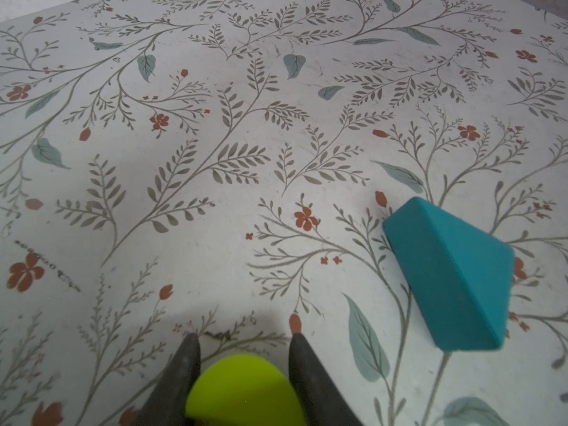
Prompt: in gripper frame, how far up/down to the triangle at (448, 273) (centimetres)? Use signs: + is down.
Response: -2.7

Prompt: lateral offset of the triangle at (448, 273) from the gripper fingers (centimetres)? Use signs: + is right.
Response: 7.7

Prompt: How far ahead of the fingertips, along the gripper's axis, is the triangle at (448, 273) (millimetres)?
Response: 9

